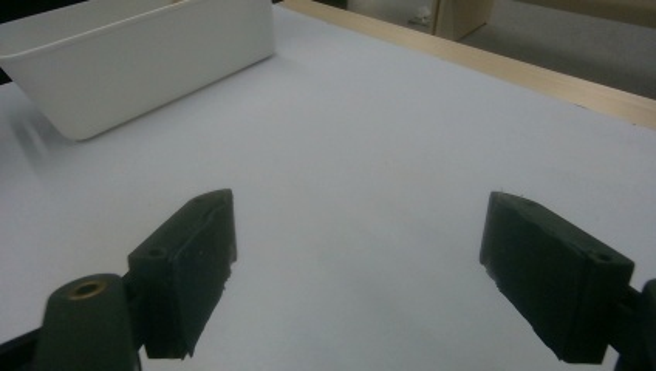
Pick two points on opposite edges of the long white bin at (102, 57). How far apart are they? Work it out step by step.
Actual size ~ 25.8 cm
Edge pixels: (21, 87), (271, 20)
Size in pixels = sqrt((271 - 21)**2 + (87 - 20)**2) = 259 px
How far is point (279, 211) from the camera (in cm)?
26.2
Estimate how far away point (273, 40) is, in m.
0.430
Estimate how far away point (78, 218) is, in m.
0.270
